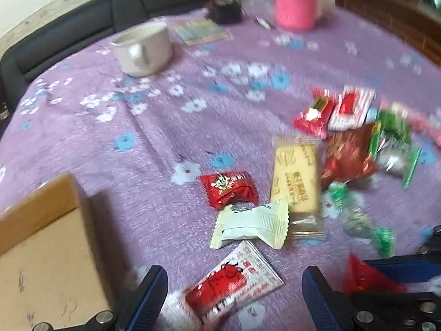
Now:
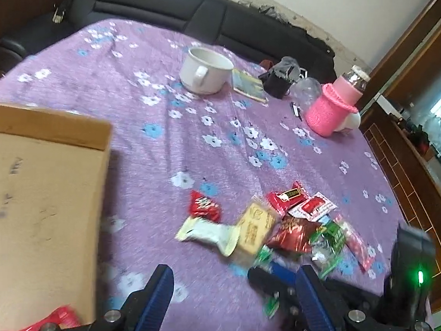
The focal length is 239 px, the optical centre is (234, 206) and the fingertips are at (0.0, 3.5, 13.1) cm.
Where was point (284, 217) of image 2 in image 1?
[326, 138]
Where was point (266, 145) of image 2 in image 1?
[257, 71]
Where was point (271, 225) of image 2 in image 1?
[315, 157]
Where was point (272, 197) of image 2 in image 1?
[299, 123]
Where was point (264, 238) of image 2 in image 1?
[315, 180]
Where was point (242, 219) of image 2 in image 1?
[275, 177]
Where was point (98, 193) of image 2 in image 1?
[95, 255]
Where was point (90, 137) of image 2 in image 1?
[60, 202]
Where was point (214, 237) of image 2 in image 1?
[252, 231]
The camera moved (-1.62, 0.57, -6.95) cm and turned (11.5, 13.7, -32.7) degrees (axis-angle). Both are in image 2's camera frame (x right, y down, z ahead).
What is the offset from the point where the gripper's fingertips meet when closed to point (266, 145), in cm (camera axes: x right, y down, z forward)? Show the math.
In image 1: (257, 71)
Lens distortion: too large to triangulate
Depth ≈ 35.7 cm
Right of the camera ≈ 5.0 cm
Down from the camera ≈ -9.4 cm
Offset = (right, down, depth) − fingertips = (5.0, -9.4, 35.7) − (0.0, 3.5, 13.1) = (5.0, -12.9, 22.6) cm
Is that point where the fingertips would close? no
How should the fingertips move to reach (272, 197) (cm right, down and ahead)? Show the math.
In image 1: (299, 123)
Lens distortion: too large to triangulate
Depth ≈ 29.9 cm
Right of the camera = (x − centre x) × depth ÷ focal length = (272 − 234) × 29.9 ÷ 239 = 4.8 cm
Down from the camera = (y − centre y) × depth ÷ focal length = (197 − 206) × 29.9 ÷ 239 = -1.1 cm
Offset = (right, down, depth) − fingertips = (4.8, -1.1, 29.9) − (0.0, 3.5, 13.1) = (4.8, -4.6, 16.8) cm
Is that point where the fingertips would close? no
